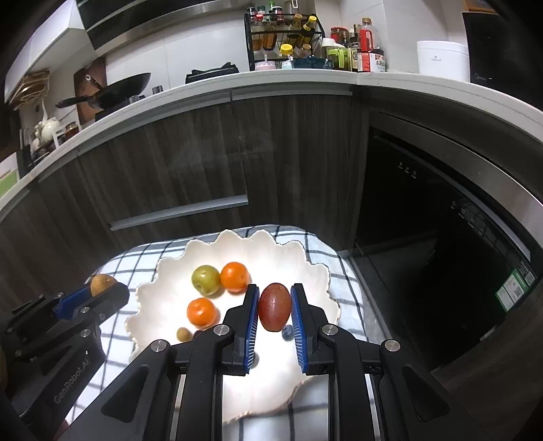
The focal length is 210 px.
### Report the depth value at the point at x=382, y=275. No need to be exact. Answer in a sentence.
The scene depth at the point at x=382, y=275 is 0.63 m.

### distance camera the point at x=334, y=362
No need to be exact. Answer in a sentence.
Measured from the camera, the point at x=334, y=362 is 0.06 m away.

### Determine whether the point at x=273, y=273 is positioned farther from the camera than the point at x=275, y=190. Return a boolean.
False

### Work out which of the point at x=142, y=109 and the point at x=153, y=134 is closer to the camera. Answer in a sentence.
Between the point at x=142, y=109 and the point at x=153, y=134, the one that comes first in depth is the point at x=142, y=109.

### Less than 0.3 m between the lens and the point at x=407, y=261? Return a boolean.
False

